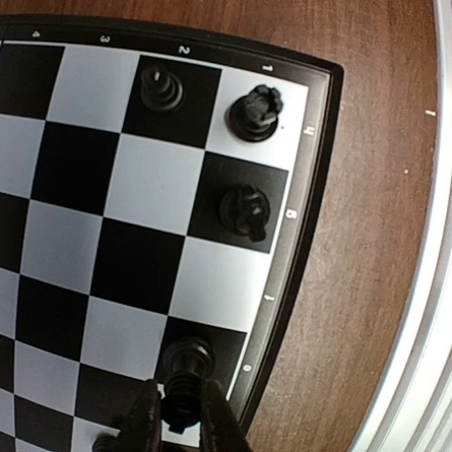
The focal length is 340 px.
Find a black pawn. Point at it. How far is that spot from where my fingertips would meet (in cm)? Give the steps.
Where the fingertips would meet: at (182, 395), depth ≈ 9.3 cm
Black pawn: at (163, 91), depth ≈ 10.7 cm
Forward = object depth - fingertip depth = 10.7 - 9.3 = 1.4 cm
Right of the fingertips ≈ -0.6 cm
Down from the fingertips ≈ -9.4 cm
Total distance = √(forward² + right² + down²) = √(1.4² + (-0.6)² + (-9.4)²) = 9.5 cm
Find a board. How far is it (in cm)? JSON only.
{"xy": [37, 241], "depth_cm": 12.7}
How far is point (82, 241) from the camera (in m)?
0.126
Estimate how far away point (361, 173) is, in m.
0.131
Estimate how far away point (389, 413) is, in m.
0.140
